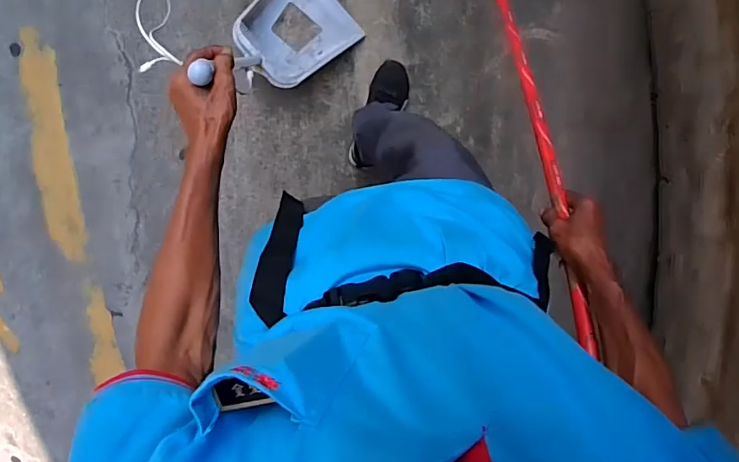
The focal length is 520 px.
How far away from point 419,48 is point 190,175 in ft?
3.06

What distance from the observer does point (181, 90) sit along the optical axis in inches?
20.30

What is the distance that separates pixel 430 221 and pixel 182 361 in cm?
27.0

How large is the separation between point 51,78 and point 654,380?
4.961ft

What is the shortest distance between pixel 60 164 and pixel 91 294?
1.292ft

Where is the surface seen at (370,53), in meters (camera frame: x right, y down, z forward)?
(0.005, -0.451, 1.275)

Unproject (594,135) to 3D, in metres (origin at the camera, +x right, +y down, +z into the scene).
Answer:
(0.636, -0.251, 1.341)

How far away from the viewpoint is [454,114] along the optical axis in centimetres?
131.7

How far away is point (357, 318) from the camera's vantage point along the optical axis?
0.37 m

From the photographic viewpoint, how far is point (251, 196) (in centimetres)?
136.5

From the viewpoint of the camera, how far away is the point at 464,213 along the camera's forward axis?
55.2 cm

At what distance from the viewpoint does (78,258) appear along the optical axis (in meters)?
1.35

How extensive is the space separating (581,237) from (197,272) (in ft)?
1.37

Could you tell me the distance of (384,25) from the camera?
49.48 inches

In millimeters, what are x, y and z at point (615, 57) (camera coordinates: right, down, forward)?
(697, -464, 1274)

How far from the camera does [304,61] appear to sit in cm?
124.1

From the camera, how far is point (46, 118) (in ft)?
4.07
